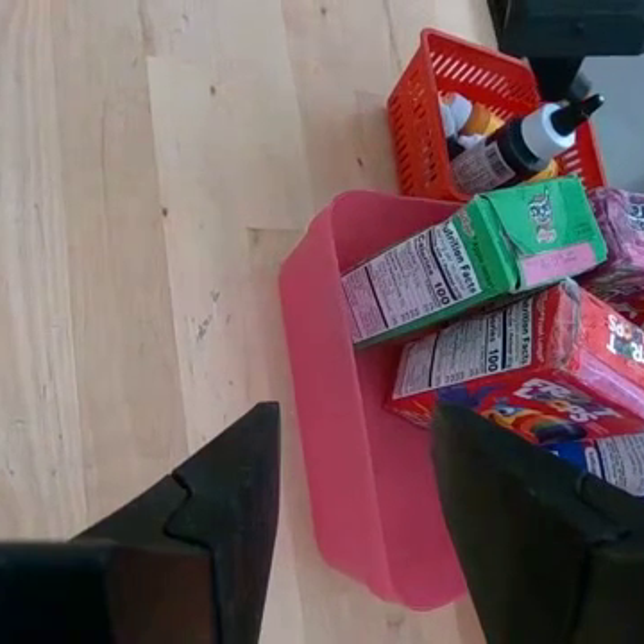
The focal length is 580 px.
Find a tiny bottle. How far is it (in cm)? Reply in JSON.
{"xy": [516, 152], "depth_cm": 32.3}
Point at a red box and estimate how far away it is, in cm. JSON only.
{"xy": [542, 360], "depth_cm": 23.4}
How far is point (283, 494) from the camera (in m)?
0.29
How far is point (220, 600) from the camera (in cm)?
6.2
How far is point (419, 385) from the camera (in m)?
0.30
